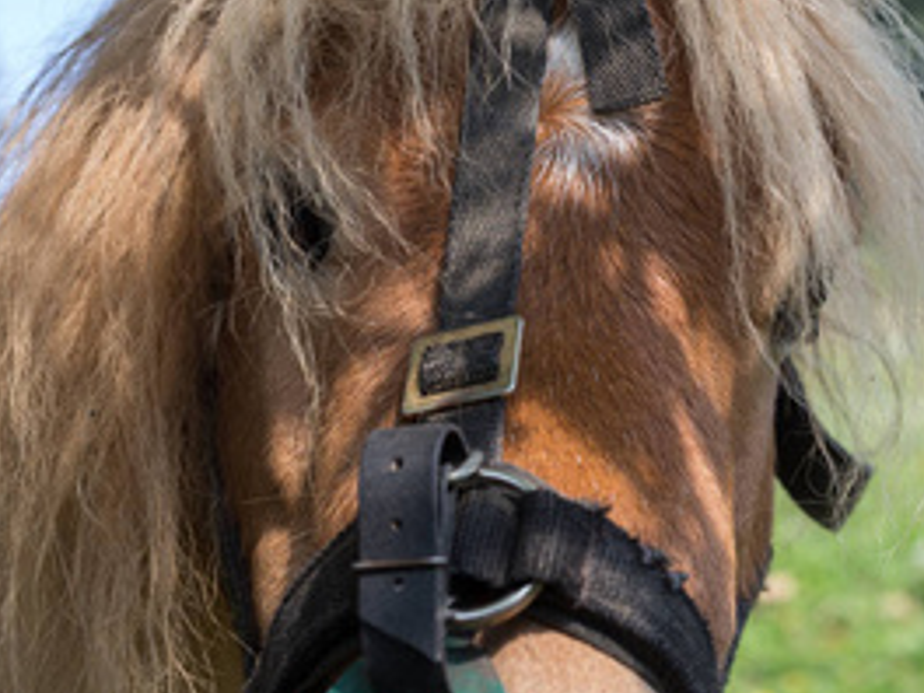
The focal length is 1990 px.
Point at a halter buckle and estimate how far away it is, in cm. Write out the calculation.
Position in the image: (470, 390)
Opposite edges: (404, 397), (519, 337)
Span in pixels = √((519 − 404)² + (397 − 337)²) = 130 px
Actual span ≈ 3.9 cm
Distance from the camera = focal length × actual span / span in pixels = 1990 × 3.9 / 130 = 59.7 cm
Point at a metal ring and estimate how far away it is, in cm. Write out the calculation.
Position in the image: (512, 596)
Opposite edges: (488, 628), (491, 463)
Span in pixels = √((491 − 488)² + (628 − 463)²) = 165 px
Actual span ≈ 4.8 cm
Distance from the camera = focal length × actual span / span in pixels = 1990 × 4.8 / 165 = 57.9 cm
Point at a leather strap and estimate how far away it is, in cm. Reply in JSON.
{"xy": [407, 558], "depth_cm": 56.6}
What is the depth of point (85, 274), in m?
0.671
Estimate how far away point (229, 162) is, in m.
0.647
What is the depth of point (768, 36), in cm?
68.1
